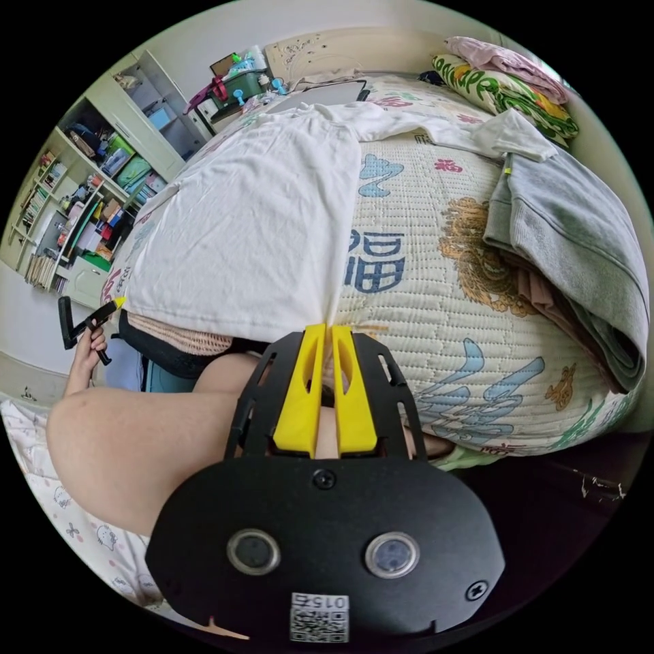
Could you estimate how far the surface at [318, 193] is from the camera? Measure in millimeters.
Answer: Its depth is about 400mm.
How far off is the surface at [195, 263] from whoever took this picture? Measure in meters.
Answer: I'd say 0.460m.
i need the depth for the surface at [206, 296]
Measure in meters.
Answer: It's roughly 0.409m from the lens.
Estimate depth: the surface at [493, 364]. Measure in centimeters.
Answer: It's roughly 26.2cm from the lens.
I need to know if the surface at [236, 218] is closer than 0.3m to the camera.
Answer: no
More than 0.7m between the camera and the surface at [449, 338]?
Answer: no
